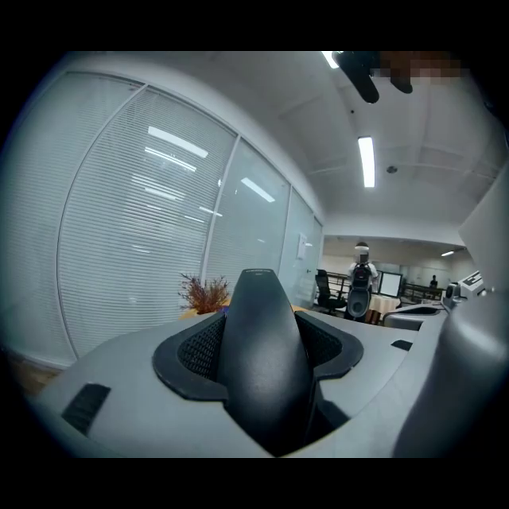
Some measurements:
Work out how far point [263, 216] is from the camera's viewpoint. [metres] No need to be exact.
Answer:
1.3 m
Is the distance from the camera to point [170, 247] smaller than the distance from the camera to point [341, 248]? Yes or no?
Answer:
yes
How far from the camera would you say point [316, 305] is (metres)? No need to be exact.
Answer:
2.9 m
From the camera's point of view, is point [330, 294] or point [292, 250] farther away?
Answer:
point [330, 294]
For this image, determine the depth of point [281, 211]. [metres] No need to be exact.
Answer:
1.6 m
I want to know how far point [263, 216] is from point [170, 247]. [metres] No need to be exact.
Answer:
1.0 m
